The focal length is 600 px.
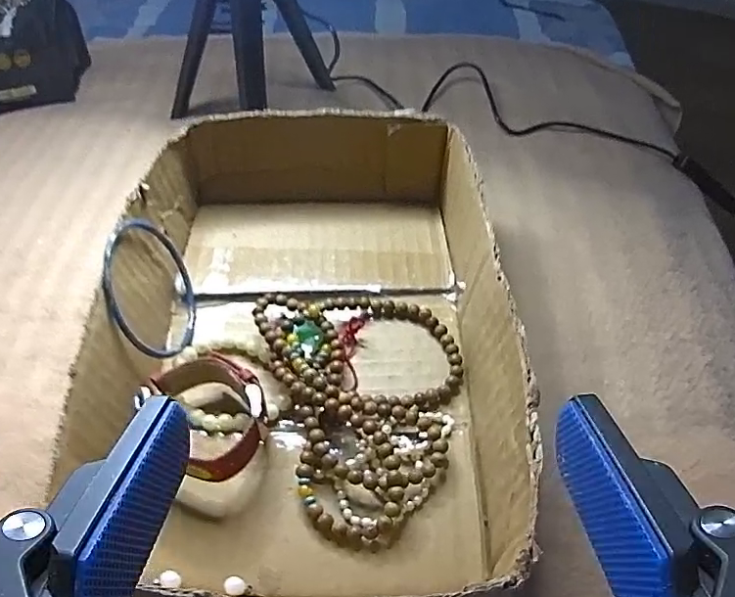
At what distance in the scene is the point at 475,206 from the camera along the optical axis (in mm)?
296

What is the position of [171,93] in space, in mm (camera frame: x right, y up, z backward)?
(-169, 173, -475)

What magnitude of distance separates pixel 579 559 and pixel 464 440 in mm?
77

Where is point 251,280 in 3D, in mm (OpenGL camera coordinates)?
(-64, 10, -327)

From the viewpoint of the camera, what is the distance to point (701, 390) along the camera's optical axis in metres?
0.29

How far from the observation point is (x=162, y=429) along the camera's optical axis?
0.344 feet

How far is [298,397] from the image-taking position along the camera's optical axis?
10.52 inches

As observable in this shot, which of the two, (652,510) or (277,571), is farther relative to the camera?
(277,571)

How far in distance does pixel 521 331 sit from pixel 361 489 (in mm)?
95

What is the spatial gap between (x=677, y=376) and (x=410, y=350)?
14.7 cm

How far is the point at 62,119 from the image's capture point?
17.78 inches

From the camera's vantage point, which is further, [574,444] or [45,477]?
[45,477]

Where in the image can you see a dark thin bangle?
[148,291]

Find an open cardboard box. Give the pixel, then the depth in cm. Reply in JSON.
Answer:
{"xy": [488, 240], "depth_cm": 27.5}

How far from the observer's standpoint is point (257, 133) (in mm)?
343

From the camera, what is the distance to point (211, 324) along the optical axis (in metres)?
0.31

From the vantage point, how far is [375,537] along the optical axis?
235 mm

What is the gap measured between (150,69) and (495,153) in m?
0.32

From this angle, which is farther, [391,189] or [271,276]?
[391,189]

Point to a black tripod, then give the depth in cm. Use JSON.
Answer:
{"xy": [239, 24], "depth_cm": 35.3}
